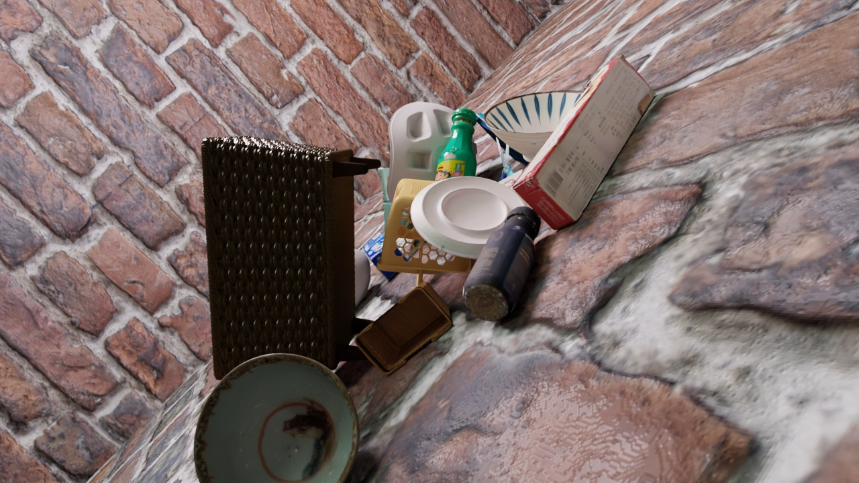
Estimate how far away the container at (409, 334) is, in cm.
75.4
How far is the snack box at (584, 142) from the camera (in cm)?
75.9
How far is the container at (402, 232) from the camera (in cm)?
88.7
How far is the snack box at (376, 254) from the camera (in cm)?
126.6
